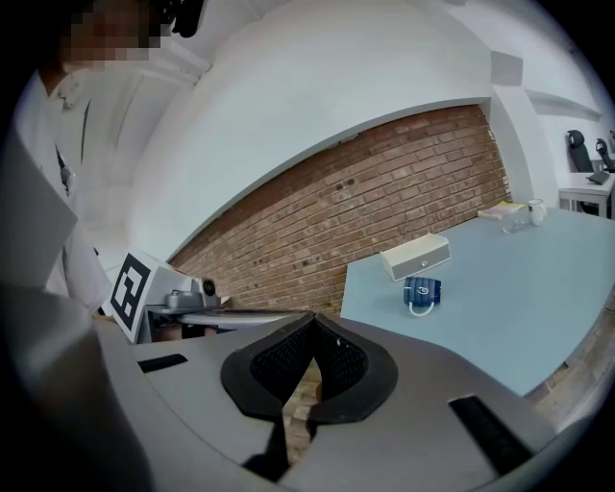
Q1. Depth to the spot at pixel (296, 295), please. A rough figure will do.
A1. It's roughly 1029 millimeters from the lens.

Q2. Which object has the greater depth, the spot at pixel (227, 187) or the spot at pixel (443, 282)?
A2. the spot at pixel (227, 187)

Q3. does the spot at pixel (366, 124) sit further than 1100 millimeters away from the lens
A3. nope

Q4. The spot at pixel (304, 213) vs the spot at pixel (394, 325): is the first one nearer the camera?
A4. nope

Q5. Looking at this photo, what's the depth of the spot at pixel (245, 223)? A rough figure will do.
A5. Somewhere near 997 millimeters.

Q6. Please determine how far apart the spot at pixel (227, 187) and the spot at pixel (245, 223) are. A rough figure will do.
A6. Looks like 282 millimeters.

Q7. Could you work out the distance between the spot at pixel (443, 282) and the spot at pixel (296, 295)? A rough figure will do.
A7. 898 millimeters or so.

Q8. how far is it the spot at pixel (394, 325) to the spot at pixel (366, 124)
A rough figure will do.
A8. 826 millimeters

